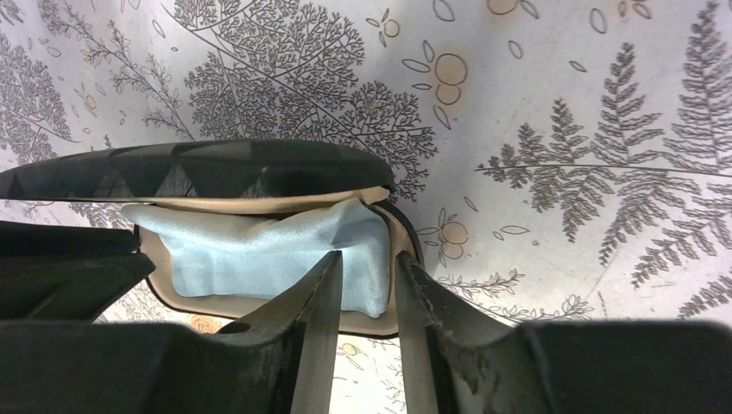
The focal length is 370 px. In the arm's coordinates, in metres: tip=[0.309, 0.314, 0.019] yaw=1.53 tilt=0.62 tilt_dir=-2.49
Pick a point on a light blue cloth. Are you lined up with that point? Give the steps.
Light blue cloth: pixel (214, 241)
Going straight down, the gripper lands at: (367, 257)
Gap right in the image ≈ -0.052 m
Gap up in the image ≈ 0.009 m
Image right, in the arm's axes = (cos(yaw), sin(yaw)) = (cos(1.53), sin(1.53)) = (0.041, 0.999)
Image up, in the arm's axes = (-sin(yaw), cos(yaw)) = (-0.999, 0.041)
Move = gap right * image right + gap up * image up = -0.052 * (0.041, 0.999) + 0.009 * (-0.999, 0.041) = (-0.011, -0.052) m
Target = tip + move = (0.309, 0.314) + (-0.011, -0.052) = (0.298, 0.262) m
Length of the move = sqrt((-0.011)^2 + (-0.052)^2) = 0.053 m
Lined up (within 0.02 m)? 0.053 >= 0.02, so no
